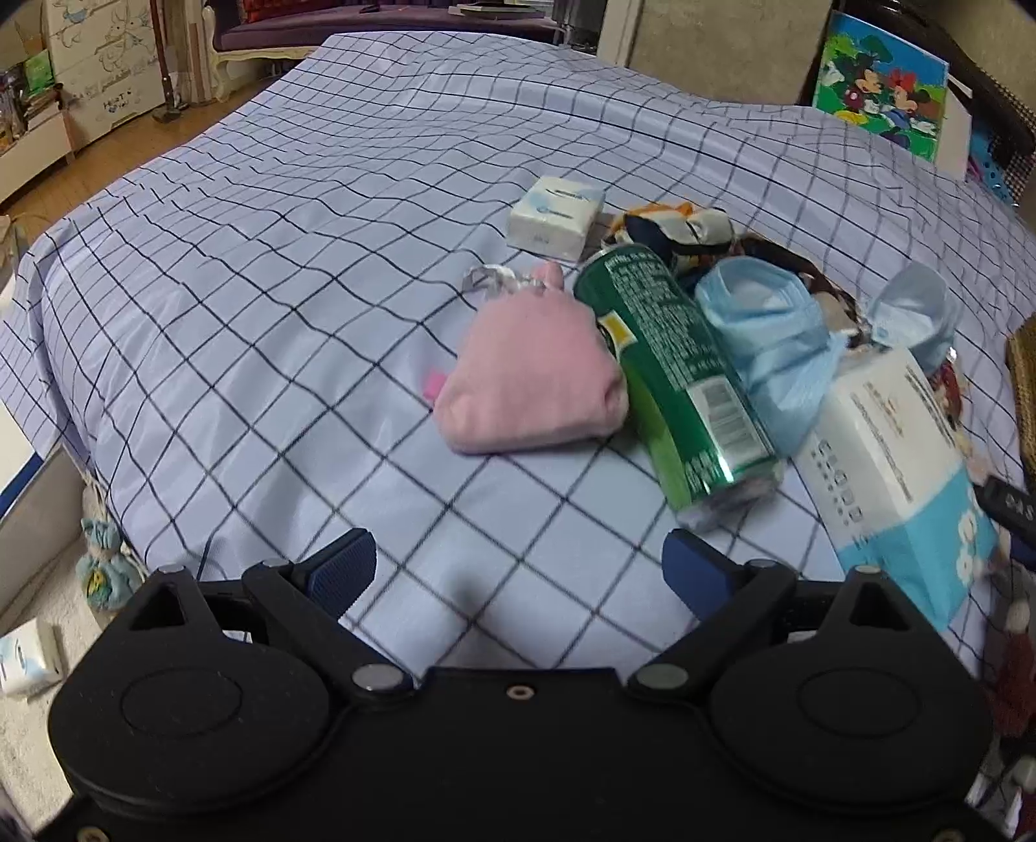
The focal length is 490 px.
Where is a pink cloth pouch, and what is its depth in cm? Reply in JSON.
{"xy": [537, 378], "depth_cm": 20.4}
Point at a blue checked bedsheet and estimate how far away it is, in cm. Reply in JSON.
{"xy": [228, 331], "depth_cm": 26.2}
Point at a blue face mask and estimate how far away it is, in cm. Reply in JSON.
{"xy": [771, 328], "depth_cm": 20.4}
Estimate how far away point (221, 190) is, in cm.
39.7
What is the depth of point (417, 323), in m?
0.262
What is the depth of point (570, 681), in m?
0.060
